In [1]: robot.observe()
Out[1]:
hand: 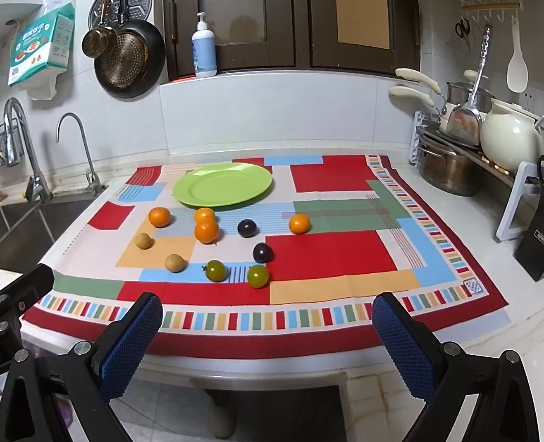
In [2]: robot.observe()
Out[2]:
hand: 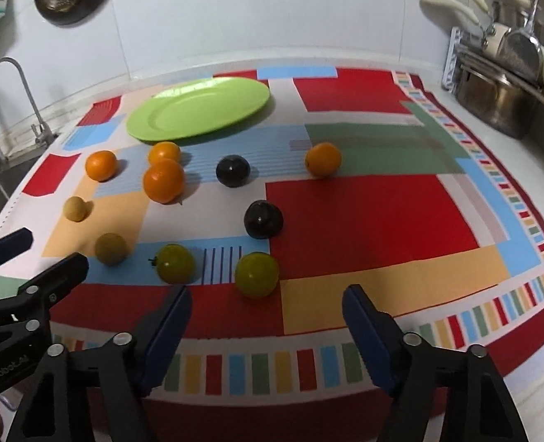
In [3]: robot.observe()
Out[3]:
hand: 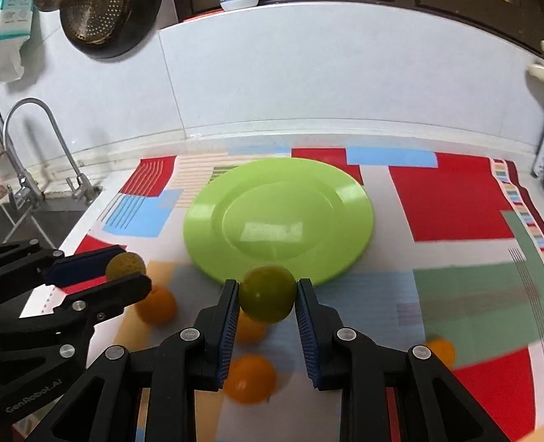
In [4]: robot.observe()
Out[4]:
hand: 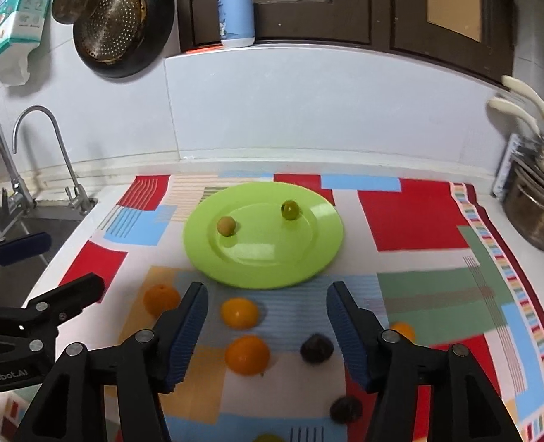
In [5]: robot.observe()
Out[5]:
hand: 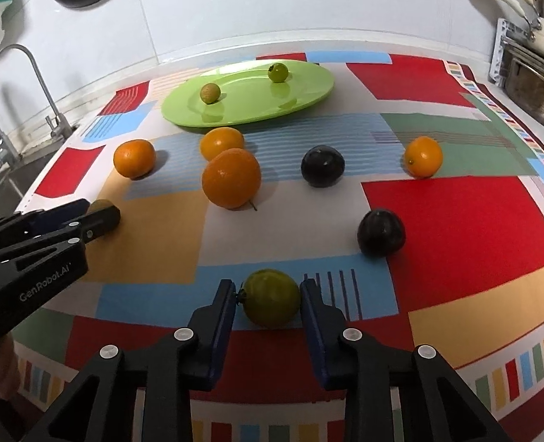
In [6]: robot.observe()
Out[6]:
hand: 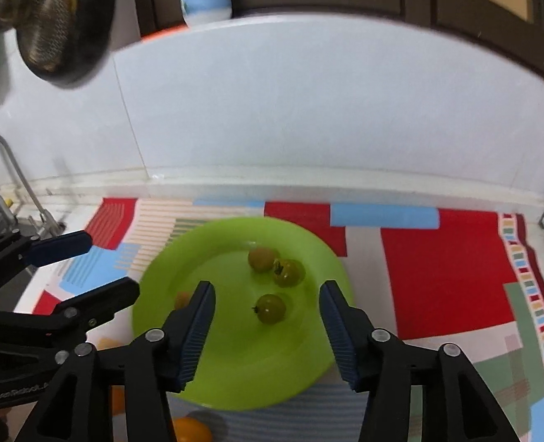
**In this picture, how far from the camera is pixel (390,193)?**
12.1 inches.

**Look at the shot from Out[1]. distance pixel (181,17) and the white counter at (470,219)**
34.9 inches.

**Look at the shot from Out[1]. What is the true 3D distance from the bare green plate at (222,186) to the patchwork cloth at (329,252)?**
11.8 inches.

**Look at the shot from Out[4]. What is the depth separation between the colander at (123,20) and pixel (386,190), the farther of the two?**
6.9 inches.

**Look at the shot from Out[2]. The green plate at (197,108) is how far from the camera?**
13.8 inches.

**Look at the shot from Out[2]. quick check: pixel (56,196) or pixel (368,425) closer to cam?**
Pixel (368,425).

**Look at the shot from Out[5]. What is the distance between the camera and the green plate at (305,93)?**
10.4 inches.

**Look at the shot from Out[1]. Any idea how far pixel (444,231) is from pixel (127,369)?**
19.5 inches.

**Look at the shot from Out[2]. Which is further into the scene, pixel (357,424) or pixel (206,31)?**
Pixel (206,31).

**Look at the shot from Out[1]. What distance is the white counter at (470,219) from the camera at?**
16.7 inches.

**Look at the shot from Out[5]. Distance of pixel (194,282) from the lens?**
5.6 inches.

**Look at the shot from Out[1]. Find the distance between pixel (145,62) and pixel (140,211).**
14.8 inches.

